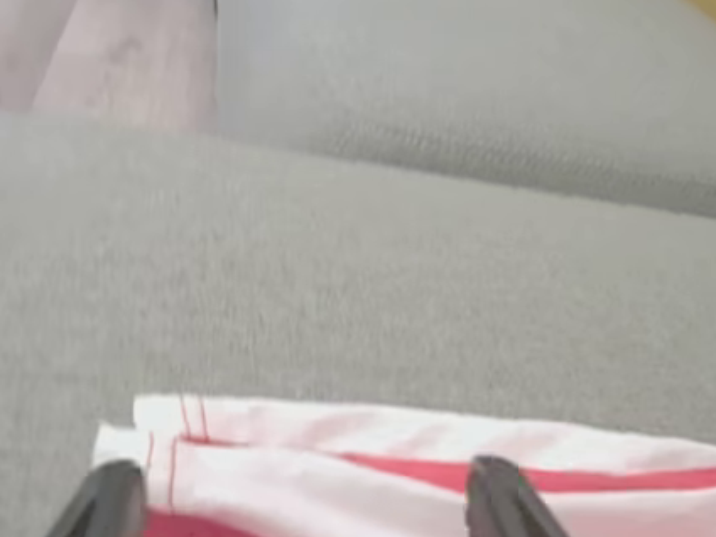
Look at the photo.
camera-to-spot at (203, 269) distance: 28.6 cm
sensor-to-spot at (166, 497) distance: 17.0 cm
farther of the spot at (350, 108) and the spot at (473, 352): the spot at (350, 108)
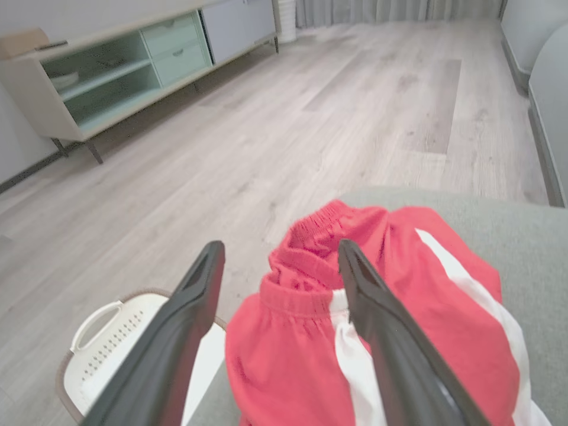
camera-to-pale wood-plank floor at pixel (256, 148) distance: 130.9 cm
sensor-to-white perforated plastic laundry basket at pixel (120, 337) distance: 60.5 cm
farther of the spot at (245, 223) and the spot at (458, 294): the spot at (245, 223)
